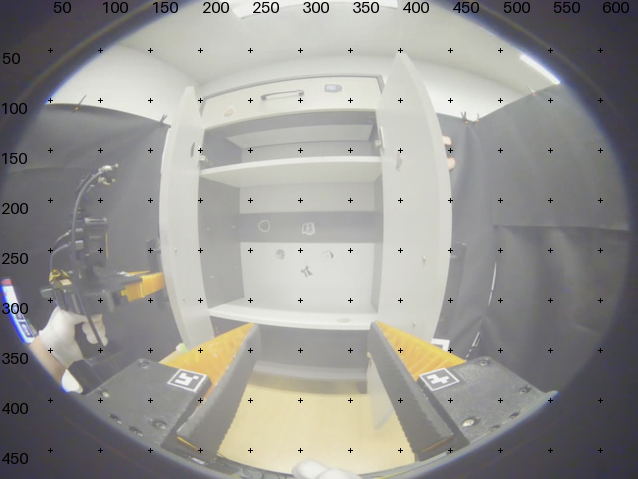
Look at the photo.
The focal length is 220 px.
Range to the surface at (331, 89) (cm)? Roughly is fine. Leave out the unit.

42

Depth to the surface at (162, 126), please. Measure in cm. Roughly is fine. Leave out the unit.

83

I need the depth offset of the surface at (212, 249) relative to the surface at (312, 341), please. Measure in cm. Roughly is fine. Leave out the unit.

-17

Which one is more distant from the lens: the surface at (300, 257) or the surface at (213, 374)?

surface at (300, 257)

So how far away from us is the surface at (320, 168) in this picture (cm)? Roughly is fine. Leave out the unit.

52

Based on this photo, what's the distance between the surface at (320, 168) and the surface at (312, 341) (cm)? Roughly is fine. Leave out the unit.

70

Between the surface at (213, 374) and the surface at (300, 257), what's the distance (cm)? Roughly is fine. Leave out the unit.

72

